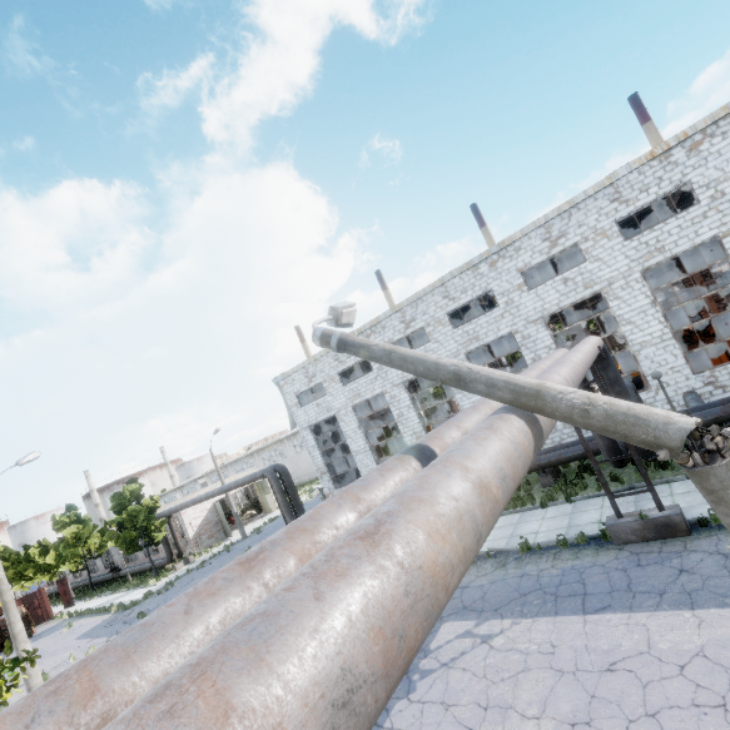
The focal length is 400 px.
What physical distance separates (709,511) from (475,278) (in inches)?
591

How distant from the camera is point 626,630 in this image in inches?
301

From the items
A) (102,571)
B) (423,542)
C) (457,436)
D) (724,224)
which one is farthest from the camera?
(102,571)

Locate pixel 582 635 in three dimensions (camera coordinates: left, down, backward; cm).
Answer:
(-448, 556, -801)

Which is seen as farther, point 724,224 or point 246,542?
point 246,542

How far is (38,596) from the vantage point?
39.4 metres

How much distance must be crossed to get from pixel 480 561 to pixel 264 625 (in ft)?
44.7

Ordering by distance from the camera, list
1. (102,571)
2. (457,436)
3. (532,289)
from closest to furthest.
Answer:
(457,436) → (532,289) → (102,571)

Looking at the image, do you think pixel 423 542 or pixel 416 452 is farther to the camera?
pixel 416 452

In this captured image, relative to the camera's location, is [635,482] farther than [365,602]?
Yes

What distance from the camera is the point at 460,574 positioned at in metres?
1.99

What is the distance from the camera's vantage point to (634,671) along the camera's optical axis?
671 cm

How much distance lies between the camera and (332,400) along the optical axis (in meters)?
28.6

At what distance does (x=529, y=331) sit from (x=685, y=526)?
12498mm

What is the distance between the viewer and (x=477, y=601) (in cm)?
1082

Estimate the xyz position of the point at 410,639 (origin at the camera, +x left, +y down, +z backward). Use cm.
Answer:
(-18, 107, -154)

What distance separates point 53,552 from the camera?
46172 mm

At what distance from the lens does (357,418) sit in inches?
1092

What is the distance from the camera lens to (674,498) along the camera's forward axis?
11.6 meters

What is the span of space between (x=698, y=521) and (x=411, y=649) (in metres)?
11.9

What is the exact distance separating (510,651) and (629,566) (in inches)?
145

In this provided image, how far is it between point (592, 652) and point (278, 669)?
9.09 metres

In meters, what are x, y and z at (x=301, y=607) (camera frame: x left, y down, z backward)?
(0.22, 0.85, -1.39)
